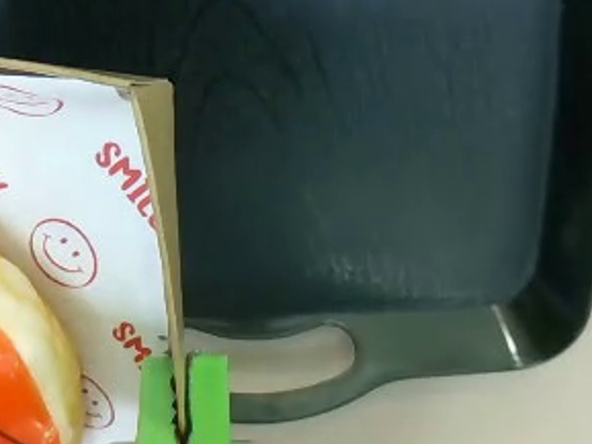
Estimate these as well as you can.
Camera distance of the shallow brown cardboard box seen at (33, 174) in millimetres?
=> 136
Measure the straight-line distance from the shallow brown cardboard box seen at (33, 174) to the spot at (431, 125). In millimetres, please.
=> 191
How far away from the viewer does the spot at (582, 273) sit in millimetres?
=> 304
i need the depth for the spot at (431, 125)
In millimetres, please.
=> 293
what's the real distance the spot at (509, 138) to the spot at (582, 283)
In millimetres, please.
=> 70
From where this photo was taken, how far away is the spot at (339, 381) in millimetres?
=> 311
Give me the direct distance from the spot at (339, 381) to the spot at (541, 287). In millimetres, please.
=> 100
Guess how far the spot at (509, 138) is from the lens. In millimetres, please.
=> 298
